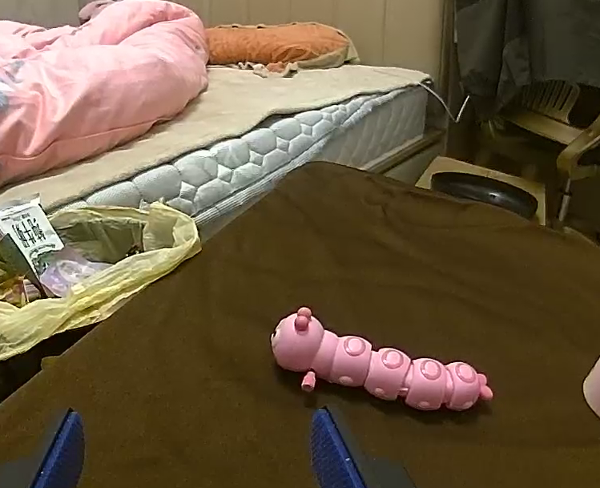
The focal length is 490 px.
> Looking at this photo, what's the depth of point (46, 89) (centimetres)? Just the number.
60.4
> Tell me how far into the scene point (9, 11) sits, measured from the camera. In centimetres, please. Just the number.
211.9
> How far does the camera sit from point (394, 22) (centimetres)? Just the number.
139.7
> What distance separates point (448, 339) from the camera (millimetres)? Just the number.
357
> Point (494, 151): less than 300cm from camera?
Yes.
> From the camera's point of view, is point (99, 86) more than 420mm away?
Yes.
